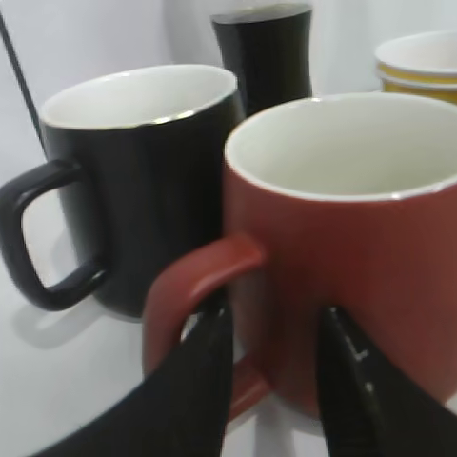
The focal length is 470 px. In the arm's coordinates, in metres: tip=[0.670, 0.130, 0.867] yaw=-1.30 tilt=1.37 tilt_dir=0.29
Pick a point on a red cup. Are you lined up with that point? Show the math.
Red cup: pixel (368, 257)
Going straight down, the gripper lands at: (285, 446)
Error right in the image ≈ 0.024 m
Error up in the image ≈ 0.005 m
Image right, in the arm's axes = (cos(yaw), sin(yaw)) = (cos(-1.30), sin(-1.30)) = (0.267, -0.964)
Image up, in the arm's axes = (-sin(yaw), cos(yaw)) = (0.964, 0.267)
Move = error right × image right + error up × image up = 0.024 × (0.267, -0.964) + 0.005 × (0.964, 0.267) = (0.011, -0.022) m
New position = tip + move = (0.670, 0.130) + (0.011, -0.022) = (0.681, 0.108) m
Length of the move = √(0.011² + (-0.022)²) = 0.025 m
Lined up (within 0.02 m)? 0.025 ≥ 0.02, so no
